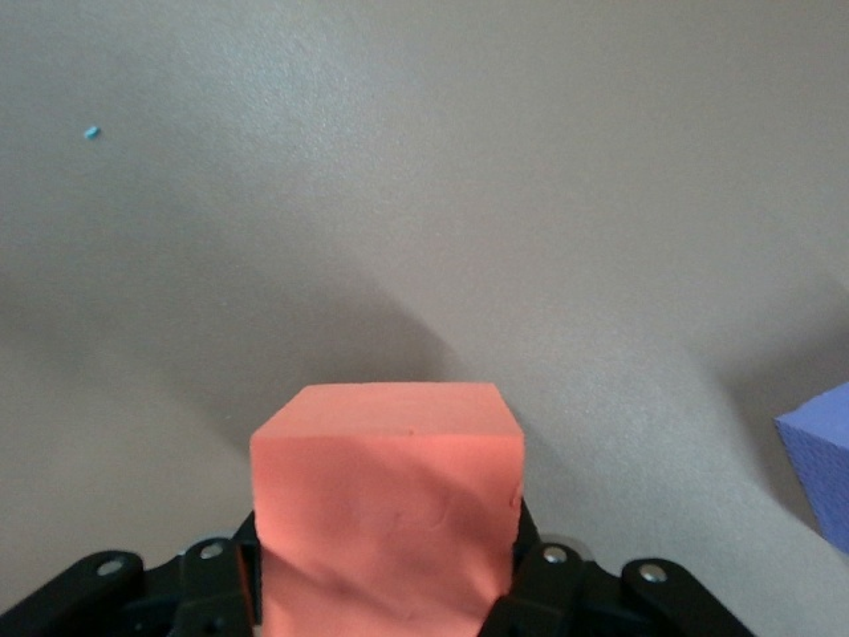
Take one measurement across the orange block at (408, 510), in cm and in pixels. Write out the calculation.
Actual size ≈ 5.9 cm
Edges: (255, 510), (519, 510)
Apparent size = 519 − 255 = 264 px
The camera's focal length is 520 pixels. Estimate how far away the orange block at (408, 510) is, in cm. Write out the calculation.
Distance from the camera = focal length × actual size / apparent size = 520 × 5.9 / 264 = 11.6 cm
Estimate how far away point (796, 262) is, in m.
0.202
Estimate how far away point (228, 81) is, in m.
0.194
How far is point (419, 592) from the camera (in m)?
0.115
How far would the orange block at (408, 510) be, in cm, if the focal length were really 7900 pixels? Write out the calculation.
Distance from the camera = focal length × actual size / apparent size = 7900 × 5.9 / 264 = 176.6 cm
